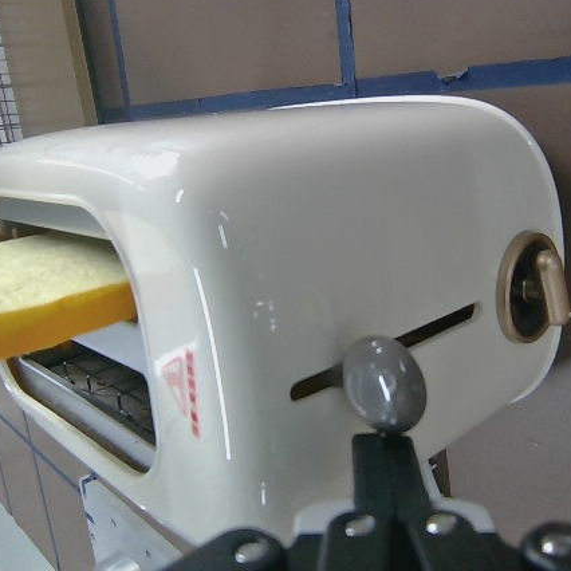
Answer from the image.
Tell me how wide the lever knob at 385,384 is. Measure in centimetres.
~2.0 centimetres
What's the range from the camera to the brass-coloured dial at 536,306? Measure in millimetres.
~217 millimetres
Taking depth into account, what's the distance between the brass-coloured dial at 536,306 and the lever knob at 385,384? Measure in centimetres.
~8.8 centimetres
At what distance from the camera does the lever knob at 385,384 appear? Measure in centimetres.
~15.2 centimetres
